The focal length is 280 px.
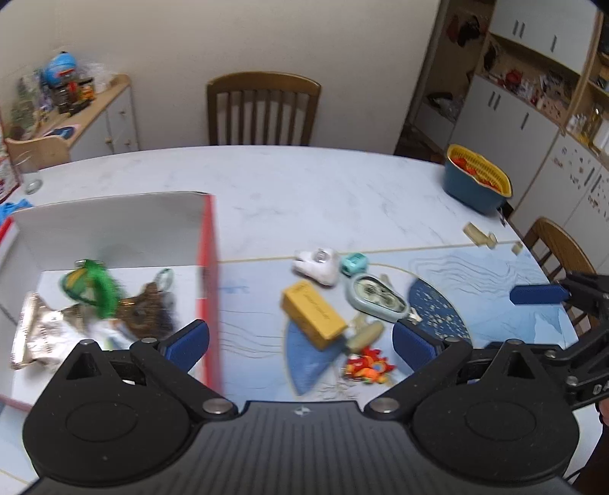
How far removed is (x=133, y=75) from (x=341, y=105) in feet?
3.000

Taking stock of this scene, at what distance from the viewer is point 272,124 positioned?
3.685ft

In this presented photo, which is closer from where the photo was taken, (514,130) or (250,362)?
(250,362)

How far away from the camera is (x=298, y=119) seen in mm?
1119

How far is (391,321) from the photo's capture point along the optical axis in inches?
12.70

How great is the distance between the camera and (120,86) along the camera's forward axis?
0.774 metres

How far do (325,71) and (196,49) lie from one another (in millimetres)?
540

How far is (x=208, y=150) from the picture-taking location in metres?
0.526

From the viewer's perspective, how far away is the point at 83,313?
0.230 metres

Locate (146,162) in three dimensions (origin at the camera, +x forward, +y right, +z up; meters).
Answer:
(0.478, -0.302, 0.178)

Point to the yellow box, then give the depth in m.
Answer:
(314, 314), 0.284 m

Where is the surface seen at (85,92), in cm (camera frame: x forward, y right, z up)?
(62.3, -71.7, 53.4)

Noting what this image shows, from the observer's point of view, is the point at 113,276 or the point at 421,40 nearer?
the point at 113,276

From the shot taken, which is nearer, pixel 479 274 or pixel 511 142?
pixel 479 274

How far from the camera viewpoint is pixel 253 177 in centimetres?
48.0

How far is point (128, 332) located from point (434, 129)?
3.070m

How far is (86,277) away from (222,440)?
277 millimetres

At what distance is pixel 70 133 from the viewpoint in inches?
19.54
